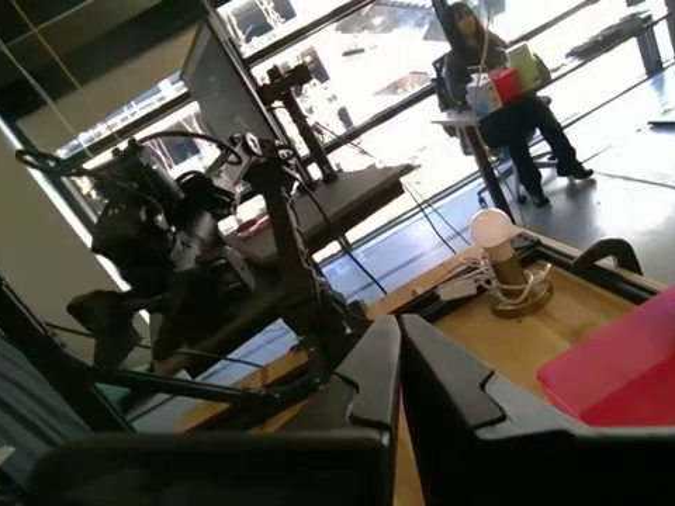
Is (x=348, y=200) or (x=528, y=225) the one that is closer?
(x=348, y=200)

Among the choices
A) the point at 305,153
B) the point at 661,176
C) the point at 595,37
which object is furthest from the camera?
the point at 661,176

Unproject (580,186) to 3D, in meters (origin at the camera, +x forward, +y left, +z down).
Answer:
(2.888, -1.590, -0.437)

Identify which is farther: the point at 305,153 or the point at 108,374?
the point at 305,153

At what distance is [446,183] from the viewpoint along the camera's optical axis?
12.124ft

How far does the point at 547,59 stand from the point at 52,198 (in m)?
3.453

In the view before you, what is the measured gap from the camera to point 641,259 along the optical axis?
1.948 m

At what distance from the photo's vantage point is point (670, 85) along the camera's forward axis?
11.329 feet

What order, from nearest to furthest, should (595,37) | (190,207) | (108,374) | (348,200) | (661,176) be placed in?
(190,207)
(108,374)
(348,200)
(595,37)
(661,176)

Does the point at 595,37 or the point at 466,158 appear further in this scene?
the point at 466,158

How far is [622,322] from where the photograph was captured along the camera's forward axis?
43.7 cm

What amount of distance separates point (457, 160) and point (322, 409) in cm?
380.0

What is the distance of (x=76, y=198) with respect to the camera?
3573mm

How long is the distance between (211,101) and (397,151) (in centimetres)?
246.1

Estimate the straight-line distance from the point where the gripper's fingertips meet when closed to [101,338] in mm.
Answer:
397

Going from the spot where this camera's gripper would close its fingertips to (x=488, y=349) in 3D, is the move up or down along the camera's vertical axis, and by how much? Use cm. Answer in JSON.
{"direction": "down", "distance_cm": 11.3}

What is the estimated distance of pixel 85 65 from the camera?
330.6 cm

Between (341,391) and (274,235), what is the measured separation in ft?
2.309

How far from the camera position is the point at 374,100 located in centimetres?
349.8

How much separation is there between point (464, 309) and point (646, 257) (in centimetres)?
169.0

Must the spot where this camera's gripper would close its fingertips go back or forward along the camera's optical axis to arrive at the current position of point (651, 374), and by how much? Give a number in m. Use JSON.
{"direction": "forward", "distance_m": 0.334}

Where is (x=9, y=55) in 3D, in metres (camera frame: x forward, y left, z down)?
(3.117, 2.174, -1.310)

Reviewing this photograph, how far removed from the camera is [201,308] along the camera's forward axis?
1.402 ft

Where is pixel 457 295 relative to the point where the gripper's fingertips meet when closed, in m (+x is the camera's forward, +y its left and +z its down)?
(0.619, -0.179, 0.051)

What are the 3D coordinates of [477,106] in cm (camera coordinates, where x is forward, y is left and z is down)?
(230.6, -72.3, -75.7)

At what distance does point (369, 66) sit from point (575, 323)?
3234 millimetres

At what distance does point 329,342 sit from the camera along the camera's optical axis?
74.7 centimetres
